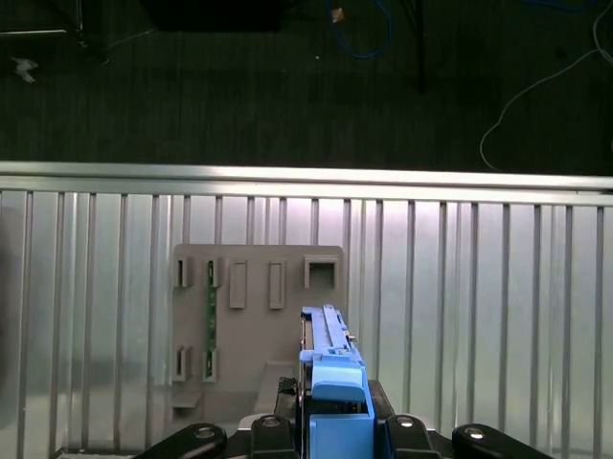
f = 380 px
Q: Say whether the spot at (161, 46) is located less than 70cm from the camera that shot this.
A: No.
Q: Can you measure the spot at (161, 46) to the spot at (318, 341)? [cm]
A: 140.4cm.
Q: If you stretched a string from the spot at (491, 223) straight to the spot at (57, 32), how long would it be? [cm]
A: 141.1cm.
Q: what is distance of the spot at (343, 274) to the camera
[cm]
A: 46.1cm.
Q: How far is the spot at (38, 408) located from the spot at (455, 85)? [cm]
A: 138.3cm.
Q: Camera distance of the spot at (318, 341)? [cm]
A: 17.8cm.
